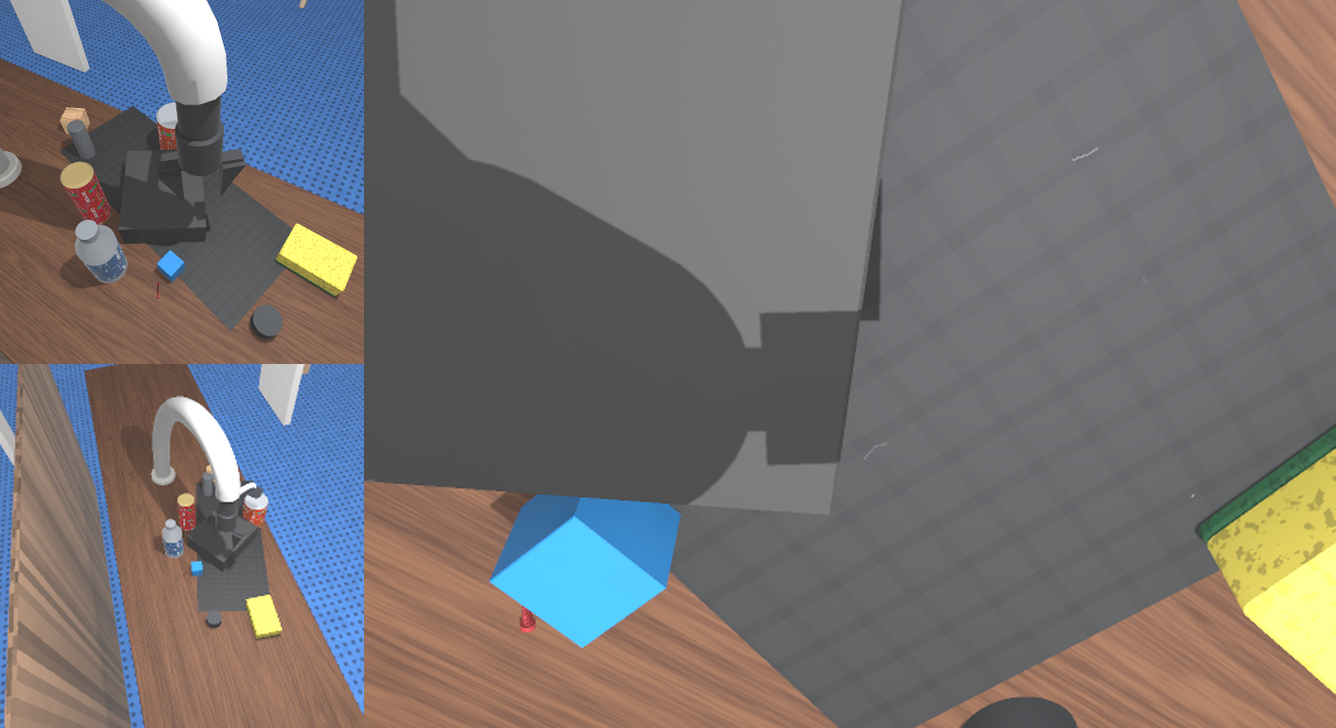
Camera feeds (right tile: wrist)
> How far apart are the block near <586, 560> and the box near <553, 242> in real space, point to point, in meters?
0.103 meters
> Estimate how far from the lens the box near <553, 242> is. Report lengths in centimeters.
17.7 centimeters
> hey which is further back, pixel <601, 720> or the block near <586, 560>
pixel <601, 720>
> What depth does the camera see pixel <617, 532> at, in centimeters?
25.1 centimeters
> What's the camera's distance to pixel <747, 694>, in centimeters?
32.0 centimeters
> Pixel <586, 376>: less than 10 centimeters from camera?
no
